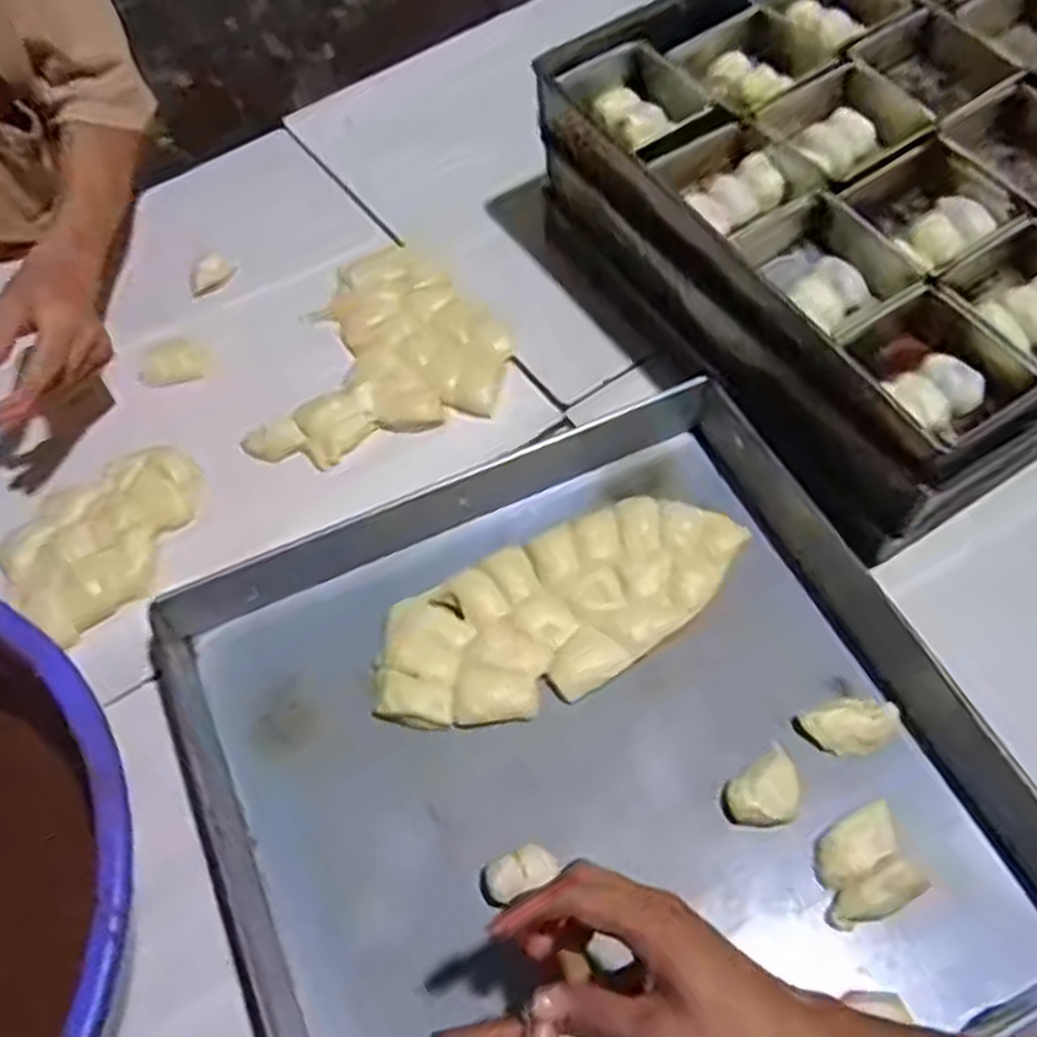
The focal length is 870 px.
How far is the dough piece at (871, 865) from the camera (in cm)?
54.0
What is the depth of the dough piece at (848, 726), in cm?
58.9
